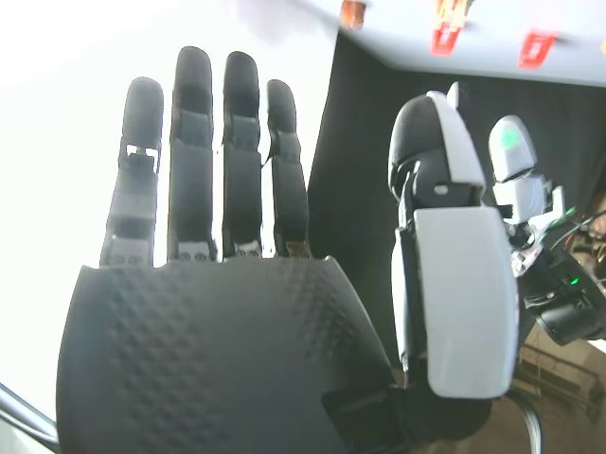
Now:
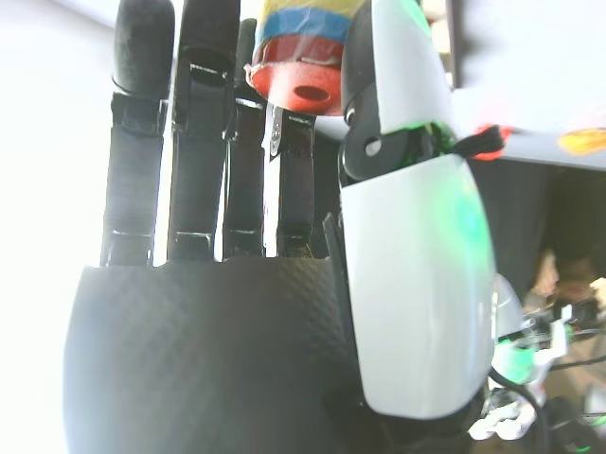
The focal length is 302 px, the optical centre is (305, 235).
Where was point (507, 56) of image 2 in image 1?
out of view
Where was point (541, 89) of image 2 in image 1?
out of view
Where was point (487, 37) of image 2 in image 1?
out of view
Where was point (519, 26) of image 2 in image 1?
out of view
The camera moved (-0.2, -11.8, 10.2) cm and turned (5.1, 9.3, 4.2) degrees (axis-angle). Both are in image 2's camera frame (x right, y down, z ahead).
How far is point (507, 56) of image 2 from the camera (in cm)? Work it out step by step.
In image 1: out of view, so can't triangulate
Depth by eye ≈ 20.2 cm
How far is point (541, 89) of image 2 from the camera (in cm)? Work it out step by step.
In image 1: out of view, so can't triangulate
Depth by eye ≈ 24.7 cm
